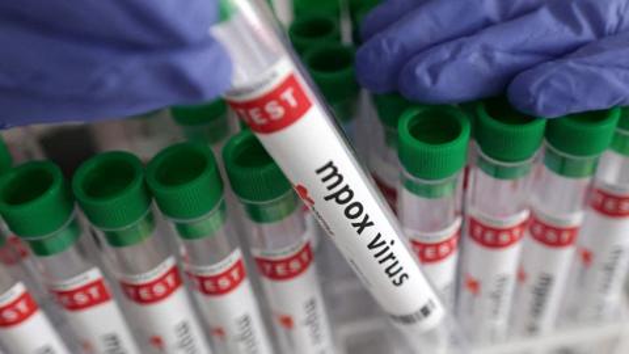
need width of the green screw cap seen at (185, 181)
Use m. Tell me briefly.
Around 0.015 m across.
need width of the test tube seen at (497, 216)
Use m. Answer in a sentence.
My estimate is 0.013 m.
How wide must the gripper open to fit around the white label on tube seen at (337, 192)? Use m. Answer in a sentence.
I'd estimate 0.011 m.
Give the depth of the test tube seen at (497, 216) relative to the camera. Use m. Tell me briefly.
About 0.227 m from the camera.
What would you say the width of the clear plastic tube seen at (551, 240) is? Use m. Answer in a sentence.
I'd estimate 0.011 m.
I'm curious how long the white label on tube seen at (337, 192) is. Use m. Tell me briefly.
Approximately 0.056 m.
